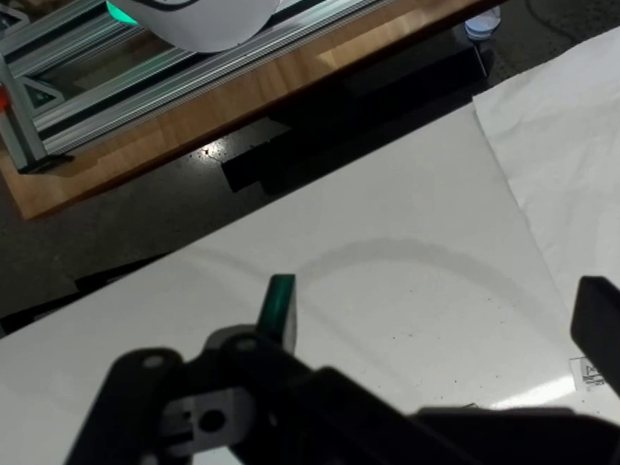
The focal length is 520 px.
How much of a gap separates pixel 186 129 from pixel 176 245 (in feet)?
2.91

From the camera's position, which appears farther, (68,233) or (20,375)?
(68,233)

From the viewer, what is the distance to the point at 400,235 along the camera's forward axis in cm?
38.3

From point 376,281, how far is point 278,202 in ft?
0.32

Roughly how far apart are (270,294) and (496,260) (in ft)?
0.89

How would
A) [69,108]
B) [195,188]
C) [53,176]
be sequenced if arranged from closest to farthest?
[69,108] → [53,176] → [195,188]

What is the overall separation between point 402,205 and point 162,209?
1.09m

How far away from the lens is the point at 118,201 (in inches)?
55.01

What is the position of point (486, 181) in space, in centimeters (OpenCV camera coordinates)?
(12.7, -3.6, 36.6)

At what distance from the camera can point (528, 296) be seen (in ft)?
1.21

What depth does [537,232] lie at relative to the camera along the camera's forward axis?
0.36 m

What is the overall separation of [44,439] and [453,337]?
36.7 cm

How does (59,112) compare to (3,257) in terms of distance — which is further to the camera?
(3,257)

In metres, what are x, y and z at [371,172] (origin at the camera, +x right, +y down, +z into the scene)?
(0.046, -0.044, 0.383)

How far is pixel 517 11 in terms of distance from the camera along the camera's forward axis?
1.14 metres

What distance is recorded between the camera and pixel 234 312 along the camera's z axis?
0.42 meters

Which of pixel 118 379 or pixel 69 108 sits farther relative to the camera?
pixel 69 108

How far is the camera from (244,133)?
4.263 ft

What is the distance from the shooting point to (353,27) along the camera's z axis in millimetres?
475

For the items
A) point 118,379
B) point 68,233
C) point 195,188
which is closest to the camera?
point 118,379

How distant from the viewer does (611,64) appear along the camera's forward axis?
0.34 m

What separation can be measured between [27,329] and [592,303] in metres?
0.46

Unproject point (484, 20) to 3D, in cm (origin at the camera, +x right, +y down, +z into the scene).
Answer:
(38.5, -46.7, 113.4)
